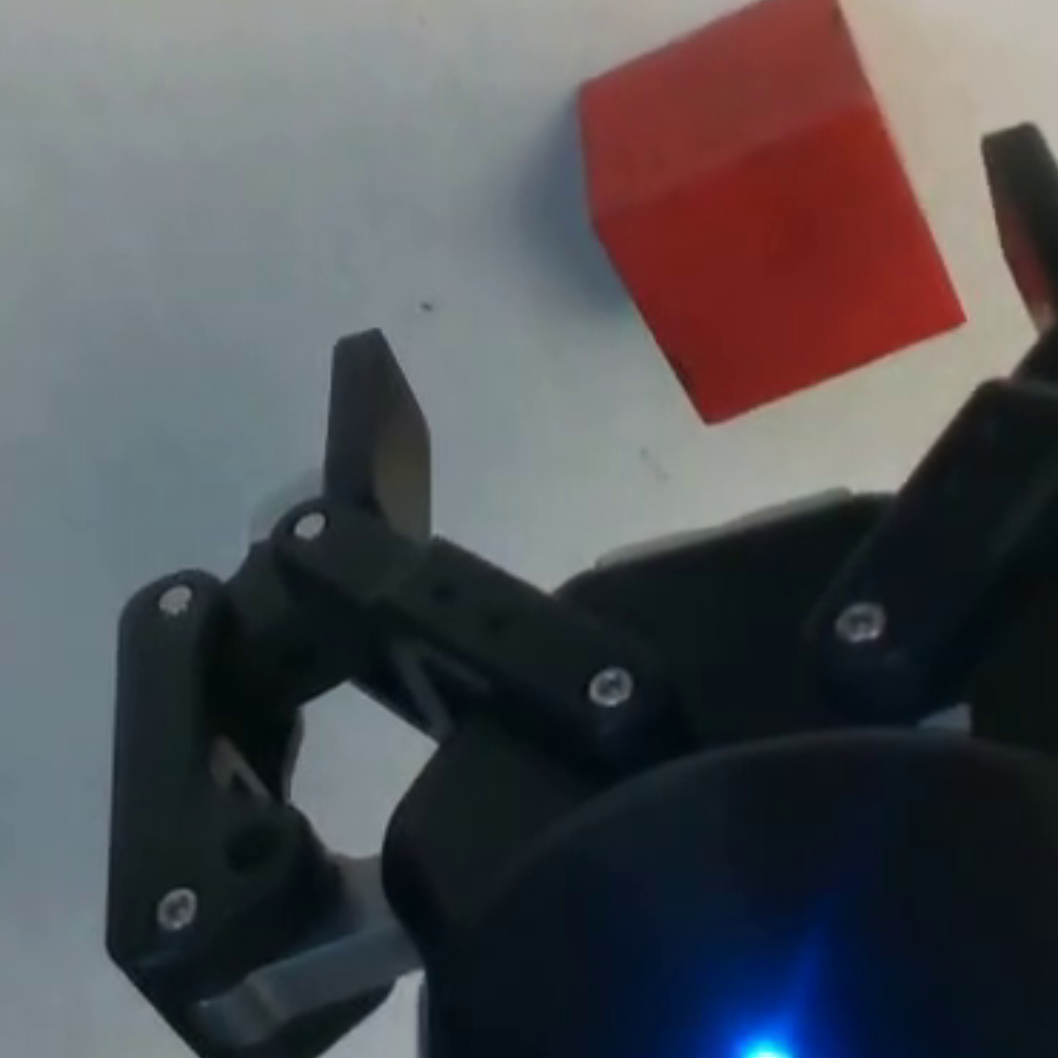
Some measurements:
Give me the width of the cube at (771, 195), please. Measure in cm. approximately 4.9 centimetres
